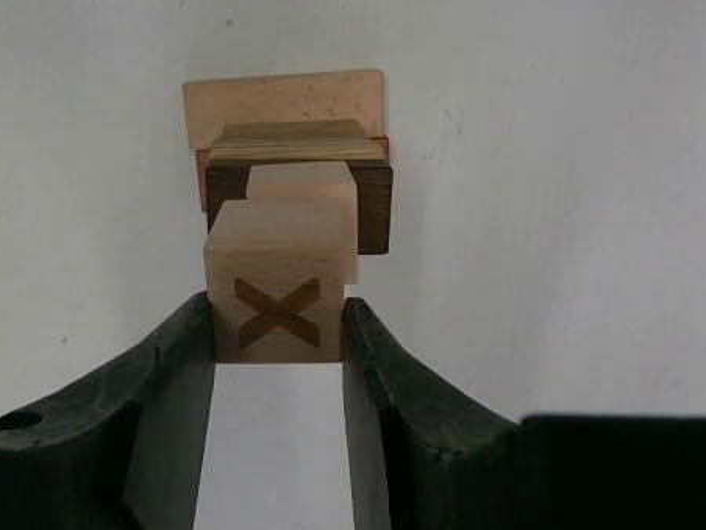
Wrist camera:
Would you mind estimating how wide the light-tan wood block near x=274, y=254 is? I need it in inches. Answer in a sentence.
Edge to edge, the light-tan wood block near x=274, y=254 spans 1.2 inches.

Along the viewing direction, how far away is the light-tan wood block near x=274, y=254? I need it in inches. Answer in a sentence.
The light-tan wood block near x=274, y=254 lies at roughly 5.1 inches from the camera.

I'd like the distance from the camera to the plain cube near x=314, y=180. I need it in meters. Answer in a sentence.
The plain cube near x=314, y=180 has a depth from the camera of 0.169 meters.

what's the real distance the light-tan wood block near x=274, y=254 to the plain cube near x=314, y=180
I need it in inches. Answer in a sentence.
The Euclidean distance from the light-tan wood block near x=274, y=254 to the plain cube near x=314, y=180 measures 1.7 inches.

